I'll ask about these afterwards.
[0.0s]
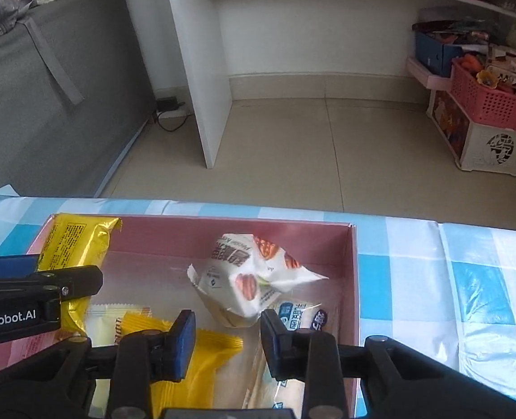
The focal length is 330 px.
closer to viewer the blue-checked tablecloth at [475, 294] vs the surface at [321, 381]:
The surface at [321, 381]
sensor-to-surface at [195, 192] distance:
82.5 centimetres
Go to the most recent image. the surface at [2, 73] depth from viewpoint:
42.2 centimetres
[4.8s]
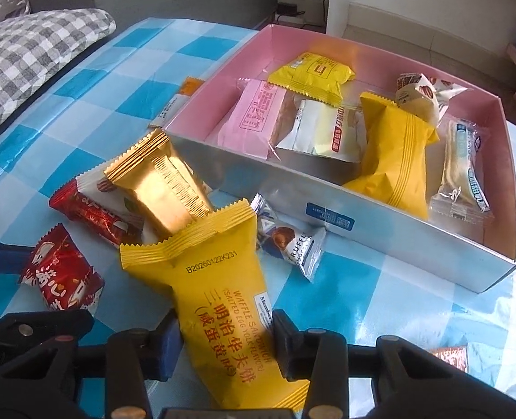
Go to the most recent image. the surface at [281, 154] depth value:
25.1 centimetres
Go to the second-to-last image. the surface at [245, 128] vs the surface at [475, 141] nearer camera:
The surface at [475, 141]
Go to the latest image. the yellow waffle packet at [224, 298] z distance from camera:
12.7 centimetres
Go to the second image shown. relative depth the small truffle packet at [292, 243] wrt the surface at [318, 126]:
-5.4 centimetres
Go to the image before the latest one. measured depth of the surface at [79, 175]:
68.8 centimetres
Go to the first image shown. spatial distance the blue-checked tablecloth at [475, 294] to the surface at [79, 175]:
76.2 centimetres
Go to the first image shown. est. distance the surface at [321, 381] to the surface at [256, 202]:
72.3 centimetres
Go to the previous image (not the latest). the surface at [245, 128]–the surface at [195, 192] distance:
30.5 centimetres
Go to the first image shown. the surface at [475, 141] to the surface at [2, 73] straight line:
108.5 centimetres
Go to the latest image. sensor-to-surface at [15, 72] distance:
29.6 centimetres
